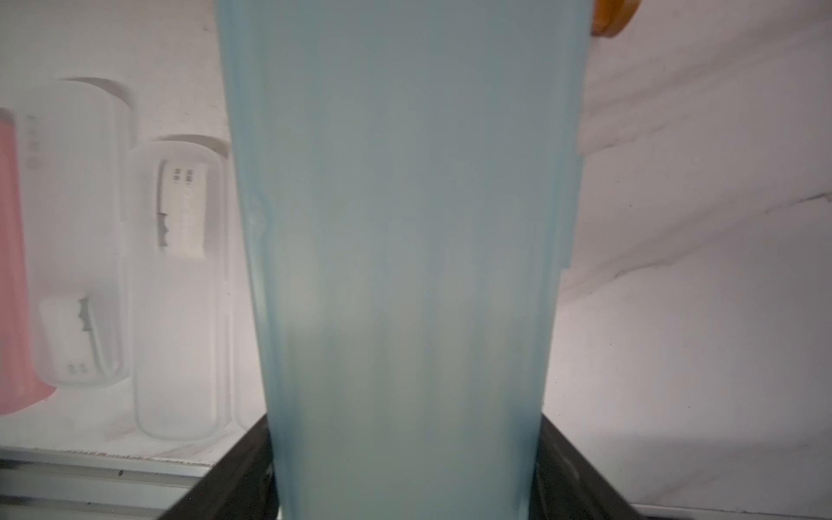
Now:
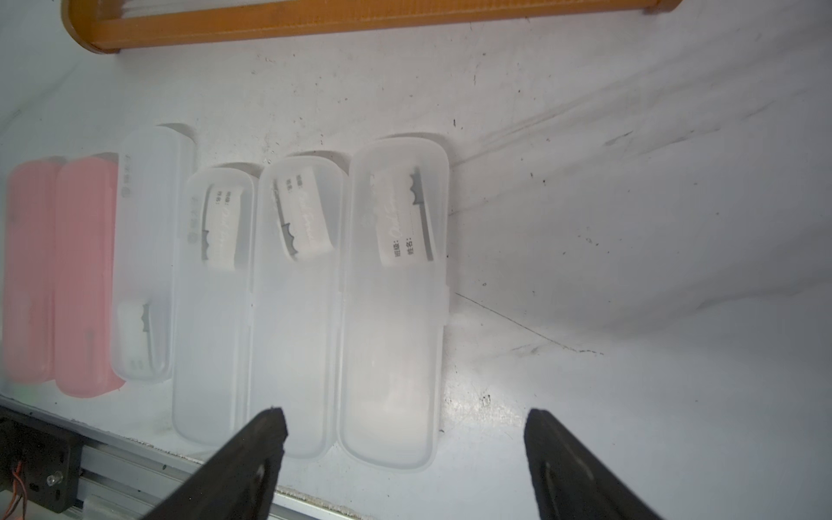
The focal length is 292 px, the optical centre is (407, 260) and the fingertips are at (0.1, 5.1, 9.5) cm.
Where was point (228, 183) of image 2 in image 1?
[186, 159]
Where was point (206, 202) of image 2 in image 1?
[159, 181]
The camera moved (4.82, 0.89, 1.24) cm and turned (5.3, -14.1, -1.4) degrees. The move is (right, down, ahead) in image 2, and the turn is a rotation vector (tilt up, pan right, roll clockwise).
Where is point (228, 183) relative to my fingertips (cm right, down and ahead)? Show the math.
In image 1: (186, 159)
Lens distortion: small
With the camera's turn undone = (186, 159) rotated by (-5.3, 14.1, 1.4) degrees = (288, 196)
Parallax in x = 288 − 228 = 60 px
Pixels from centre = 288 − 407 = -119 px
Depth = (focal length × move right − pixels from centre × move ahead) / parallax = (292 × 4.82 − (-119) × 1.24) / 60 = (1407.44 − (-147.56)) / 60 = 1555 / 60 = 25.9 cm
Right of the camera ≈ -15.9 cm
Down from the camera ≈ -6.4 cm
From the fingertips = (right, down, depth) − fingertips = (-15.9, -6.4, 25.9) − (0.1, 5.1, 9.5) = (-16.0, -11.5, 16.4) cm
Between the fingers? no
